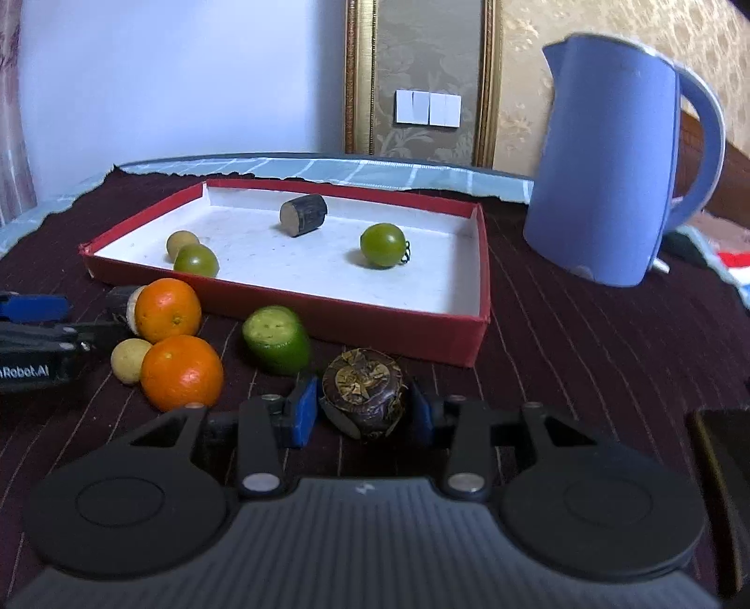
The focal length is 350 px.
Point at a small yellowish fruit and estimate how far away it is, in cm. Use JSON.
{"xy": [128, 359], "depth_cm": 15.5}
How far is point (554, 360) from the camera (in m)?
0.19
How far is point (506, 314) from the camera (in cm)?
22.7
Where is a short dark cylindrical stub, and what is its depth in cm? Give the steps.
Pixel: (303, 215)
Opposite edges: (280, 223), (326, 206)
Span in pixels = sqrt((326 - 280)^2 + (223 - 206)^2) = 49 px
Actual span ≈ 4.6 cm
Depth = focal length * actual span / span in pixels = 350 * 4.6 / 49 = 32.9 cm
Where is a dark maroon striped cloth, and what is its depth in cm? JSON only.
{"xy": [585, 337], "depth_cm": 20.4}
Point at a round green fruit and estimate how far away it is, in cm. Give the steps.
Pixel: (382, 244)
Opposite edges: (377, 223), (391, 267)
Span in pixels = sqrt((391 - 377)^2 + (267 - 223)^2) = 46 px
Actual span ≈ 3.5 cm
Depth = focal length * actual span / span in pixels = 350 * 3.5 / 46 = 26.6 cm
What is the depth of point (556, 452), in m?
0.06
